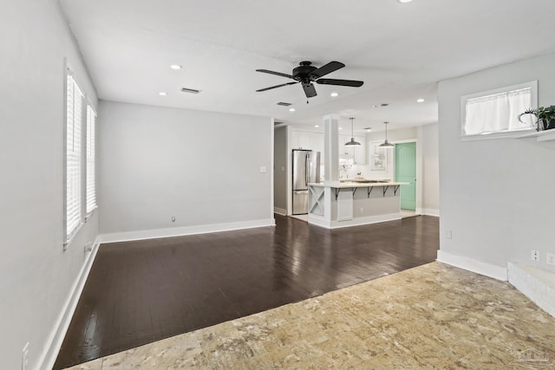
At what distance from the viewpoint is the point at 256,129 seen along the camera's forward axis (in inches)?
255

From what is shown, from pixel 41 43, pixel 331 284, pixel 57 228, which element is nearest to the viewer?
pixel 41 43

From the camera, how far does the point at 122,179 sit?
513 centimetres

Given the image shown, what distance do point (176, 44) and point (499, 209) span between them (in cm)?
412

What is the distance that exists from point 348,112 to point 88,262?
17.5 ft

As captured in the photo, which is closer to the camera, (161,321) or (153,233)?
(161,321)

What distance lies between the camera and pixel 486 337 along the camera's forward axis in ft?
7.15

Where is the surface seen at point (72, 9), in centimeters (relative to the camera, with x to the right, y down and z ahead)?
(-164, -140, 226)

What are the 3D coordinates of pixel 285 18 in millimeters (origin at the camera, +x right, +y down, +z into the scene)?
(70, -1409, 2387)

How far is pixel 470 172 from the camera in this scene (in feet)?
12.0

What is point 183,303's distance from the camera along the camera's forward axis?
275 centimetres

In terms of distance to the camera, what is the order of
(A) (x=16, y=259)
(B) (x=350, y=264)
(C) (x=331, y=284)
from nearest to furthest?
(A) (x=16, y=259)
(C) (x=331, y=284)
(B) (x=350, y=264)

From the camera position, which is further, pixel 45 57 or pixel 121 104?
pixel 121 104

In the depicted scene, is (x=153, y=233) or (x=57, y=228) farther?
(x=153, y=233)

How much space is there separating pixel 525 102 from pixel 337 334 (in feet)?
10.7

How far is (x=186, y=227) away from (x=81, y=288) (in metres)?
2.74

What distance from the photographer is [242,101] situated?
203 inches

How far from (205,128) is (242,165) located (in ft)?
3.71

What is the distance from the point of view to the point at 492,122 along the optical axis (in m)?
3.44

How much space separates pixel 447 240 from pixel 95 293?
4399mm

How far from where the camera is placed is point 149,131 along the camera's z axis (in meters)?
5.34

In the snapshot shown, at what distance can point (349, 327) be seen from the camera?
2.31 m

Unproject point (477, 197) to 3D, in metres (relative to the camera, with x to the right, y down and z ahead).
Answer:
(2.55, 0.16, 3.60)
